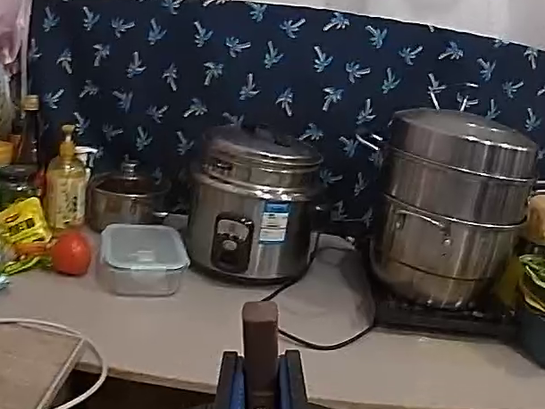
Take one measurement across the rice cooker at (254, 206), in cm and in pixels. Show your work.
Physical size ≈ 22.7 cm
Endpoints: (191, 199), (314, 213)
Size in pixels = sqrt((314 - 191)^2 + (213 - 199)^2) = 124 px
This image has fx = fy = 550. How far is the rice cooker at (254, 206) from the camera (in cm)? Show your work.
Distance = focal length * physical size / size in pixels = 550 * 22.7 / 124 = 100.7 cm
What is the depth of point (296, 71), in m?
1.164
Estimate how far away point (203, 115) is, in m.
1.222
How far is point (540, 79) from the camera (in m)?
1.142
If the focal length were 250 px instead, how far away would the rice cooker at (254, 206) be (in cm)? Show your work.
Distance = focal length * physical size / size in pixels = 250 * 22.7 / 124 = 45.8 cm
